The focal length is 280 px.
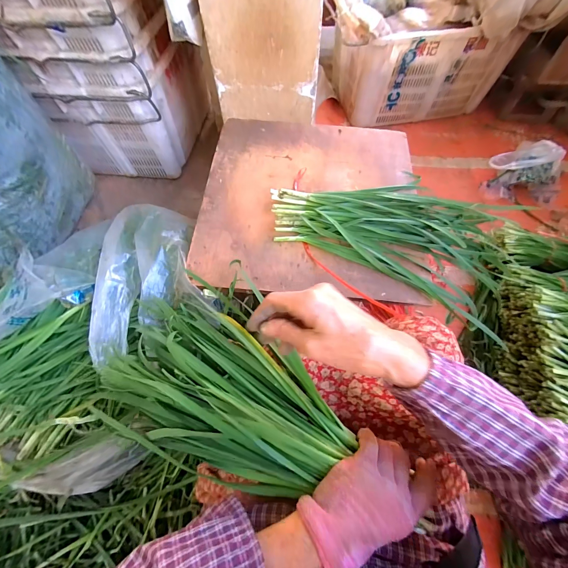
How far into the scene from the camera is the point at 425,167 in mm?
1091

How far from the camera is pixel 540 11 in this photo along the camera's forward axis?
82.7 centimetres

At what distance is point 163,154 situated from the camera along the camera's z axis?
99.0cm

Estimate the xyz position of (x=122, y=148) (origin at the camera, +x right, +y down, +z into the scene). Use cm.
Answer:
(-57.1, -47.8, 98.0)

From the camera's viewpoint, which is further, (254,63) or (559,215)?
(559,215)

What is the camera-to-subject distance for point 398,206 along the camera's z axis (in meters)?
0.51

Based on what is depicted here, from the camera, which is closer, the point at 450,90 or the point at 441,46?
the point at 441,46

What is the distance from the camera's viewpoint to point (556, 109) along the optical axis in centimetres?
112.2

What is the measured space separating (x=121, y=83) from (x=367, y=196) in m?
0.76

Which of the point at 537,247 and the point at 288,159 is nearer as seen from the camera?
the point at 288,159

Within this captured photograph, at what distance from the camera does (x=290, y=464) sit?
0.981 feet

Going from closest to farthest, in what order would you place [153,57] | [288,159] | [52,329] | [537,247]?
[52,329] → [288,159] → [537,247] → [153,57]

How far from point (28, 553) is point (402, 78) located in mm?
1628

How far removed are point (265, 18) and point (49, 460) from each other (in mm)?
921

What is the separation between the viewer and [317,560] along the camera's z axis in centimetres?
24.9

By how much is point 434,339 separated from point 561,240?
2.230 ft

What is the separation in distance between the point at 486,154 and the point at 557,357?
94.2 cm

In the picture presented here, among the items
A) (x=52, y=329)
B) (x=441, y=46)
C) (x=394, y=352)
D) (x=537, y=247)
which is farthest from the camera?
(x=441, y=46)

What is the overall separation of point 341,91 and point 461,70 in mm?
453

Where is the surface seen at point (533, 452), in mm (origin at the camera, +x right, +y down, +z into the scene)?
(192, 130, 213)

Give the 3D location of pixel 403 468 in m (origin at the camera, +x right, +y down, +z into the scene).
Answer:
(0.124, 0.191, 0.288)

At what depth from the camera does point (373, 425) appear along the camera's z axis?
35.9 cm

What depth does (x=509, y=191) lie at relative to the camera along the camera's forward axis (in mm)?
988
